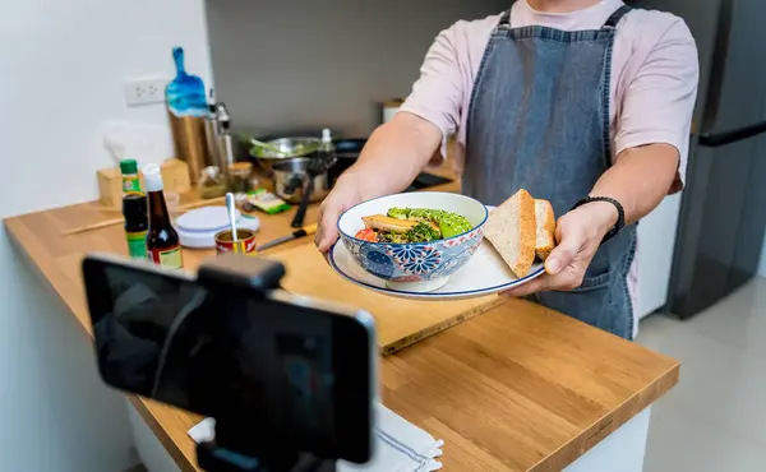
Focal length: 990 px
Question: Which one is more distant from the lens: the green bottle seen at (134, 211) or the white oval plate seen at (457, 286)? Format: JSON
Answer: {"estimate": "green bottle"}

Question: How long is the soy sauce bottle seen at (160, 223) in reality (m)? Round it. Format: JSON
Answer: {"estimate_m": 0.2}

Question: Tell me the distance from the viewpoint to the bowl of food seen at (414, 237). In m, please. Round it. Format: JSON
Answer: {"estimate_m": 1.3}

